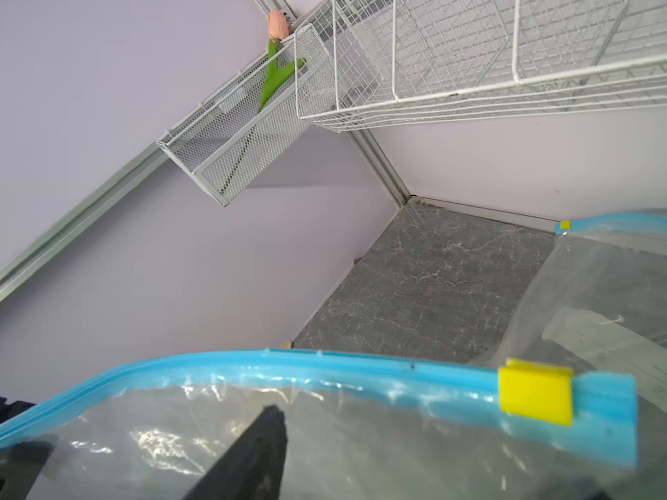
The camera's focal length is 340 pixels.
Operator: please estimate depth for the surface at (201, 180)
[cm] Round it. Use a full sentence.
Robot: The distance from the camera to the surface at (201, 180) is 49 centimeters.
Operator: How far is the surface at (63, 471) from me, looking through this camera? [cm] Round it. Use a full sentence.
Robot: The range from the camera to the surface at (63, 471) is 21 centimeters.
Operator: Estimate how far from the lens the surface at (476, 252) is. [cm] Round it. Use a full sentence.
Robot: The distance from the camera to the surface at (476, 252) is 52 centimeters.
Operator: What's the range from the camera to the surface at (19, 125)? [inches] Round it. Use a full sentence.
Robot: The estimated depth of the surface at (19, 125) from the camera is 21 inches.
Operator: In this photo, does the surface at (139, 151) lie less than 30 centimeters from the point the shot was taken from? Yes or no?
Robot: no
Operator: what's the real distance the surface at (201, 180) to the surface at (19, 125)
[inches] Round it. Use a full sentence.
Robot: The Euclidean distance from the surface at (201, 180) to the surface at (19, 125) measures 10 inches.
